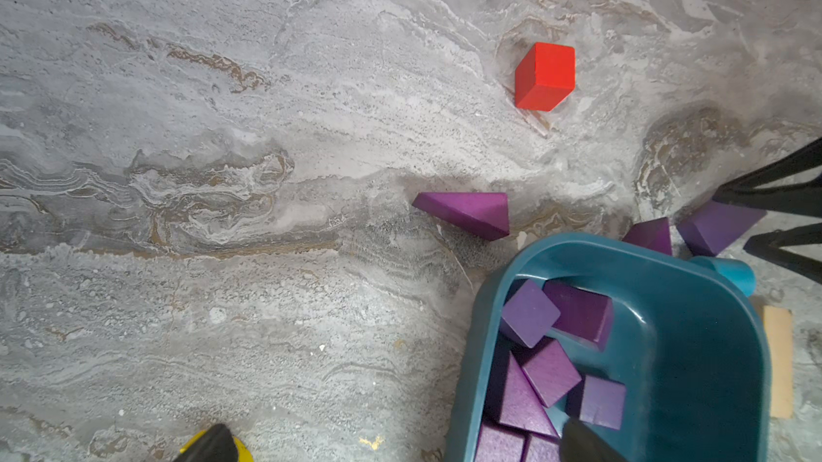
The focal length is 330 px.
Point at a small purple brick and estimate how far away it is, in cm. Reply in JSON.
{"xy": [713, 227], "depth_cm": 24.2}
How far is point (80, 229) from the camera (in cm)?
20.7
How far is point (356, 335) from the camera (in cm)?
22.0
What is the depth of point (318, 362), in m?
0.215
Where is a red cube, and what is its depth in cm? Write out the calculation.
Position in the image: (547, 66)
Edge pixels: (515, 77), (574, 77)
Apparent span = 574 - 515 = 59 px
Actual span ≈ 3.9 cm
Depth = focal length * actual span / apparent span = 330 * 3.9 / 59 = 21.8 cm
